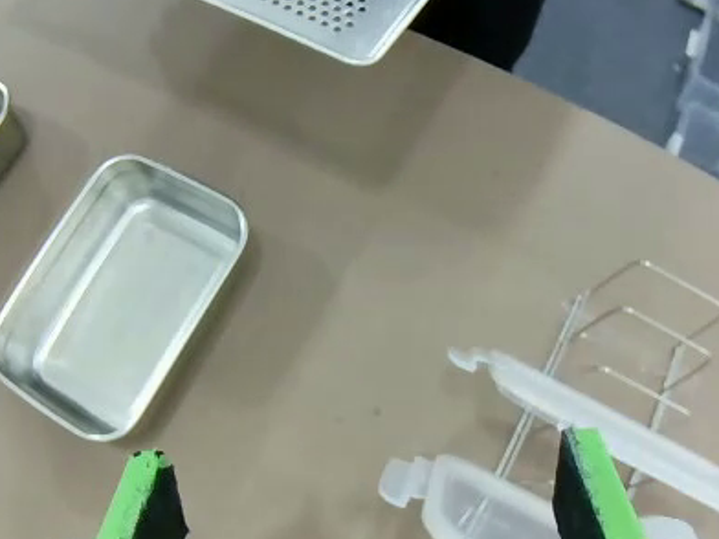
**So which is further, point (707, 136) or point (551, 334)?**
It's point (707, 136).

